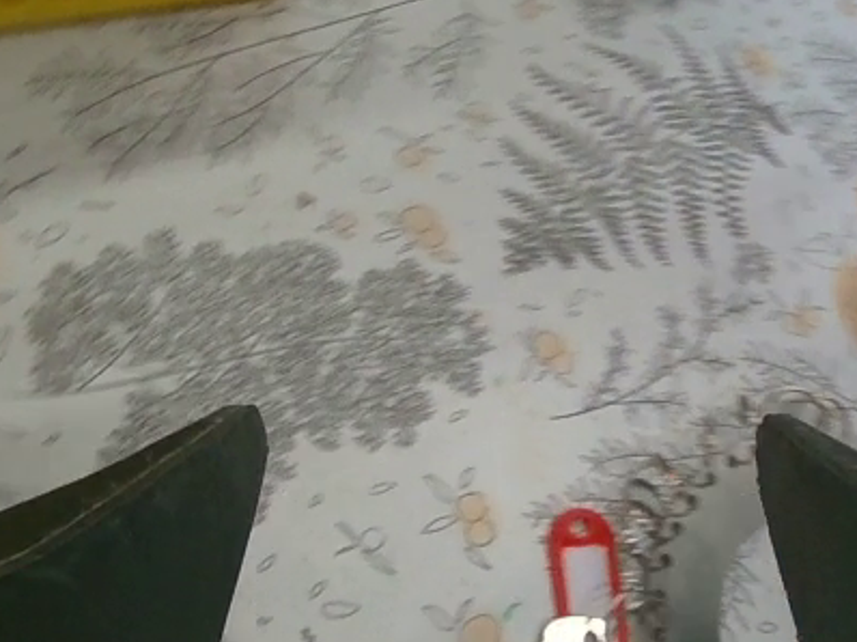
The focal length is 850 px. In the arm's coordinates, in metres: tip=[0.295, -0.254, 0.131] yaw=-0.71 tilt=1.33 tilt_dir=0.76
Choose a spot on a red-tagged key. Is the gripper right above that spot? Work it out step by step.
Red-tagged key: at (582, 543)
Going straight down, the gripper lands at: (364, 541)
Error right in the image ≈ 0.068 m
Error up in the image ≈ 0.005 m
Image right, in the arm's axes = (cos(yaw), sin(yaw)) = (cos(-0.71), sin(-0.71)) = (0.758, -0.652)
Image up, in the arm's axes = (-sin(yaw), cos(yaw)) = (0.652, 0.758)
Move = error right × image right + error up × image up = 0.068 × (0.758, -0.652) + 0.005 × (0.652, 0.758) = (0.055, -0.041) m
Target = tip + move = (0.295, -0.254) + (0.055, -0.041) = (0.350, -0.295) m
Length of the move = √(0.055² + (-0.041)²) = 0.069 m
Lined up (within 0.02 m)? 0.069 ≥ 0.02, so no
